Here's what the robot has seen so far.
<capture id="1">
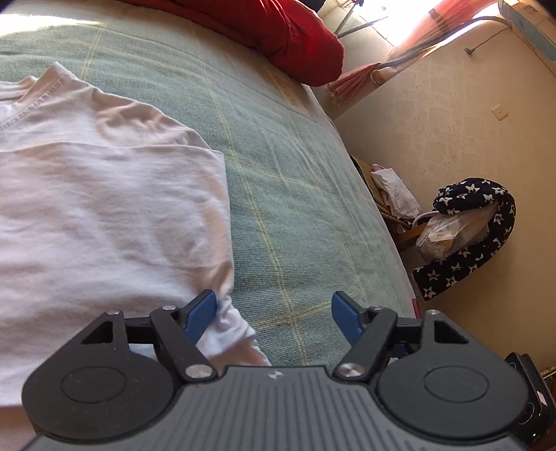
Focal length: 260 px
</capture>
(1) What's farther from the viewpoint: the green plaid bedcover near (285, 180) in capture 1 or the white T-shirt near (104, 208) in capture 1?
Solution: When the green plaid bedcover near (285, 180) in capture 1 and the white T-shirt near (104, 208) in capture 1 are compared by camera distance, the farther is the green plaid bedcover.
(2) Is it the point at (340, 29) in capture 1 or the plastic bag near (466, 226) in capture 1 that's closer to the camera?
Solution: The nearer to the camera, of the point at (340, 29) in capture 1 and the plastic bag near (466, 226) in capture 1, is the plastic bag near (466, 226) in capture 1.
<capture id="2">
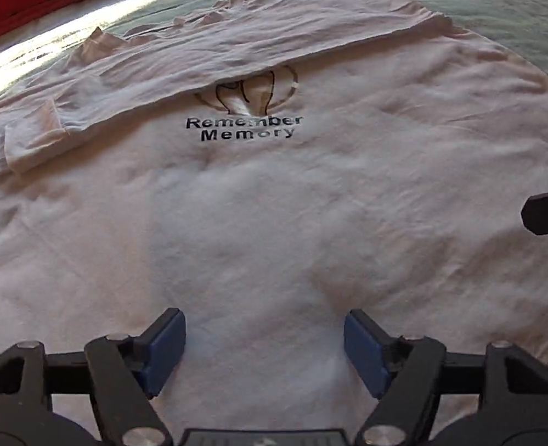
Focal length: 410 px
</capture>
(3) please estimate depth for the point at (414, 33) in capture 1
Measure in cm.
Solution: The camera is separated from the point at (414, 33) in capture 1 by 114.8 cm.
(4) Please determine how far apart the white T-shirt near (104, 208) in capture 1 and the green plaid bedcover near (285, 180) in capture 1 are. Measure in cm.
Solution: The 3D distance between the white T-shirt near (104, 208) in capture 1 and the green plaid bedcover near (285, 180) in capture 1 comes to 21.7 cm.
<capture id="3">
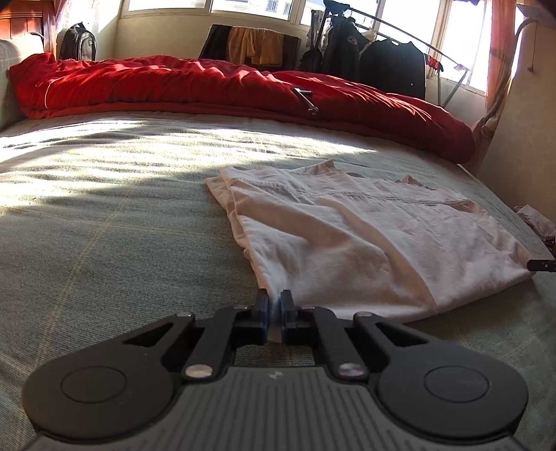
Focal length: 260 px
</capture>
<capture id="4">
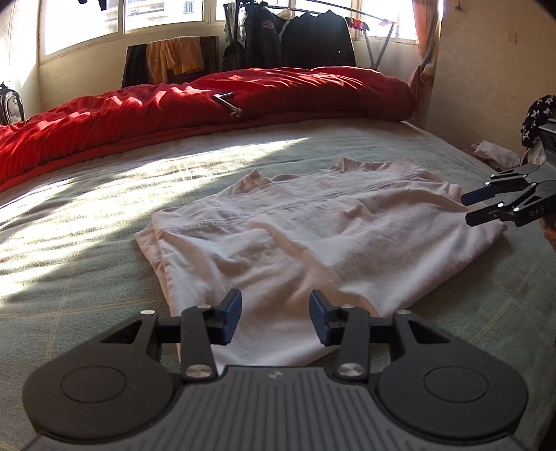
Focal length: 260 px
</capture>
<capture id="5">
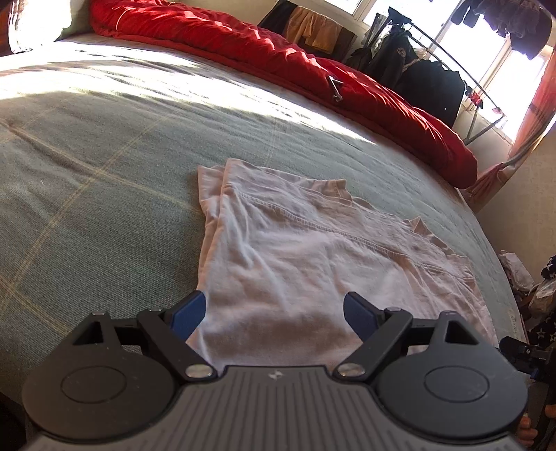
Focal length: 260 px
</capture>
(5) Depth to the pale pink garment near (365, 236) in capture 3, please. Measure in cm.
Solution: The camera is separated from the pale pink garment near (365, 236) in capture 3 by 23.3 cm.
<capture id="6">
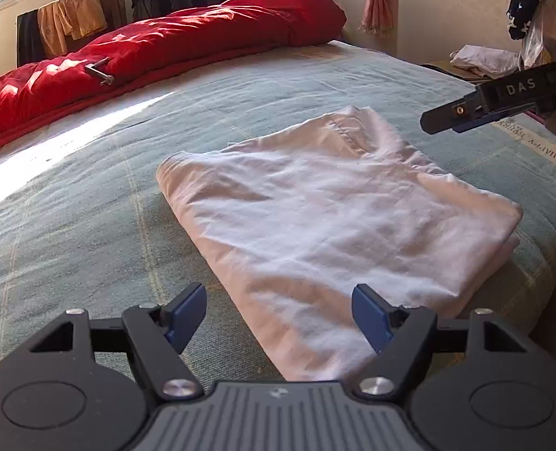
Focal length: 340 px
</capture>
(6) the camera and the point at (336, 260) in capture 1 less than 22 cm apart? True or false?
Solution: False
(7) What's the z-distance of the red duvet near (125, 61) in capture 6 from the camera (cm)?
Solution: In camera coordinates, the red duvet near (125, 61) in capture 6 has a depth of 68.9 cm.
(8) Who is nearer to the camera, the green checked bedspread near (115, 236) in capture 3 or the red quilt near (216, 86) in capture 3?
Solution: Comparing the green checked bedspread near (115, 236) in capture 3 with the red quilt near (216, 86) in capture 3, the nearer to the camera is the green checked bedspread.
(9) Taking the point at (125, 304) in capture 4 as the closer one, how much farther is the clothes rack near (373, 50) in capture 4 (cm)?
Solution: Relative to the camera, the clothes rack near (373, 50) in capture 4 is deeper than the point at (125, 304) in capture 4 by 170.9 cm.
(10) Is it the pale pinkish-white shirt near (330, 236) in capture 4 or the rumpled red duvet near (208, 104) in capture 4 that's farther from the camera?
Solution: Depth comparison of the pale pinkish-white shirt near (330, 236) in capture 4 and the rumpled red duvet near (208, 104) in capture 4: the farther is the rumpled red duvet.
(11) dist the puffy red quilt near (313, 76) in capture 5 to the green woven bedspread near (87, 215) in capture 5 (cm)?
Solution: The actual distance between the puffy red quilt near (313, 76) in capture 5 and the green woven bedspread near (87, 215) in capture 5 is close to 76.3 cm.
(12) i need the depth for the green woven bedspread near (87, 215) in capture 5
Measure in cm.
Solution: Relative to the camera, the green woven bedspread near (87, 215) in capture 5 sits at a depth of 16.8 cm.
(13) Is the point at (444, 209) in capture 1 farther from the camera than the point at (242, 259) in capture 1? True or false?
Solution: True
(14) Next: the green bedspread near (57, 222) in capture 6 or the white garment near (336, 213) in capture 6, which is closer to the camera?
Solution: Of the white garment near (336, 213) in capture 6 and the green bedspread near (57, 222) in capture 6, the one nearer the lens is the white garment.
